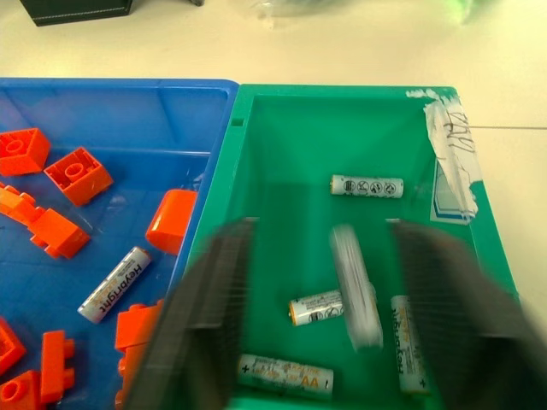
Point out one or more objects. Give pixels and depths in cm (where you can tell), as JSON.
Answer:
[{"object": "small deep green bin", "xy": [342, 137]}, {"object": "torn white label", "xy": [450, 154], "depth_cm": 17.1}]

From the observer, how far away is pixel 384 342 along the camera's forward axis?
0.627ft

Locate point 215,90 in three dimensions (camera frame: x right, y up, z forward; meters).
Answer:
(-0.037, 0.079, 0.232)

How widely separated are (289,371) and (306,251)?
0.254ft

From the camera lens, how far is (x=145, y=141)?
0.943 ft

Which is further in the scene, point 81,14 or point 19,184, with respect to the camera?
point 81,14

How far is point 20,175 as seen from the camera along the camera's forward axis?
29.1 cm

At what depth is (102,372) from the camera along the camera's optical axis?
0.196 meters

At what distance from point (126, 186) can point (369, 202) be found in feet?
0.631

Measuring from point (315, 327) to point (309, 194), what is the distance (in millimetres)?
97

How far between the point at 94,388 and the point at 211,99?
19.6 cm

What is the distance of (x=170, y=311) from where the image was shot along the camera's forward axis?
64 millimetres

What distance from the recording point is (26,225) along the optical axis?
0.792 feet

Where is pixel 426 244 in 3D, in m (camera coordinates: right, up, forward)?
(0.037, -0.009, 0.079)

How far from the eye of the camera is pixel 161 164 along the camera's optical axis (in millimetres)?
286

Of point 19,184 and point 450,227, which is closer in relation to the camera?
point 450,227

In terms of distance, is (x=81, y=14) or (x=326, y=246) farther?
(x=81, y=14)

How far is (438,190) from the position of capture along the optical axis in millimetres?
183
